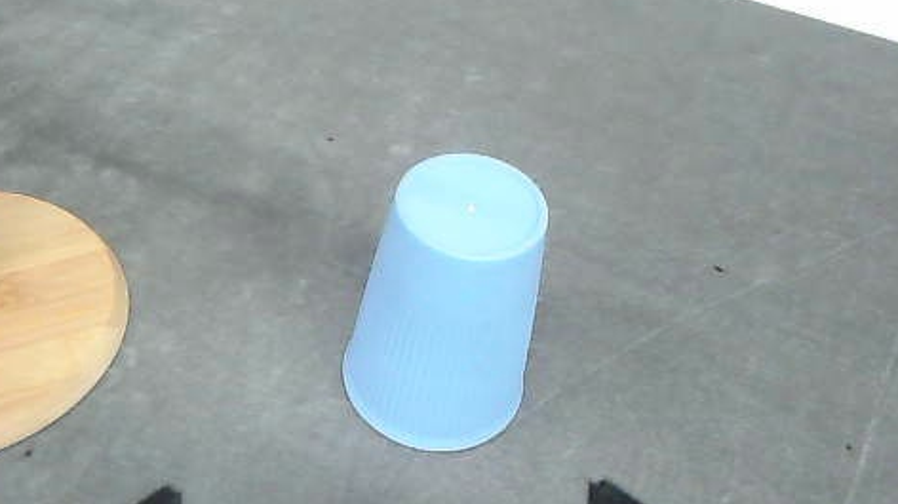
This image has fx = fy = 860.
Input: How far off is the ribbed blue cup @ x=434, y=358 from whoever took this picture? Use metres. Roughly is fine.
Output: 0.34 metres.
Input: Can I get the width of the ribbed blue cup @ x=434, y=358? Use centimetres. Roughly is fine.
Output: 7 centimetres.
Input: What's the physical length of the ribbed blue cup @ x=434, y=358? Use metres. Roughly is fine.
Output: 0.13 metres.
